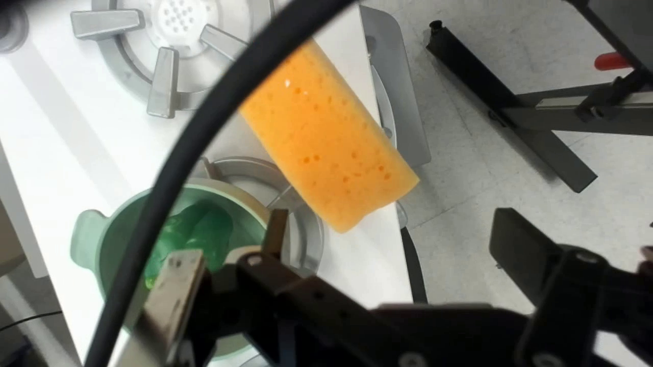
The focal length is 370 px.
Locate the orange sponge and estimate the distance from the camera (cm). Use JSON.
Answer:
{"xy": [327, 137], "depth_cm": 18.6}

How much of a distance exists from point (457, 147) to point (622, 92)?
0.775 meters

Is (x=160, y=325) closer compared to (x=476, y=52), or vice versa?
(x=160, y=325)

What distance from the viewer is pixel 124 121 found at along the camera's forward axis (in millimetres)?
294

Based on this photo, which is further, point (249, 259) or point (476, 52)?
point (476, 52)

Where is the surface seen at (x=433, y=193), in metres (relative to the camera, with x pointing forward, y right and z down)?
(1.214, 0.345, 0.031)

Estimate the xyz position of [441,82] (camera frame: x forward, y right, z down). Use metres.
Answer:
(1.146, 0.351, -0.311)

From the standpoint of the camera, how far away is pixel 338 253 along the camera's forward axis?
305mm

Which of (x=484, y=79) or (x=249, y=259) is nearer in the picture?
(x=249, y=259)

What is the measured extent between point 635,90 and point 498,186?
825 millimetres

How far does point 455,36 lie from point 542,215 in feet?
2.069

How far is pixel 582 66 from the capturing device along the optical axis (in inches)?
43.16

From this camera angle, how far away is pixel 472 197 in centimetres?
120.6

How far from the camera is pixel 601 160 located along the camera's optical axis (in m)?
1.143

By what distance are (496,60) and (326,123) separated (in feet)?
3.642

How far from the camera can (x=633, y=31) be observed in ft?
1.156

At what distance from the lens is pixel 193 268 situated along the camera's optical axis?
107 millimetres

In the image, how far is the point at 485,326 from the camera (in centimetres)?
8.8
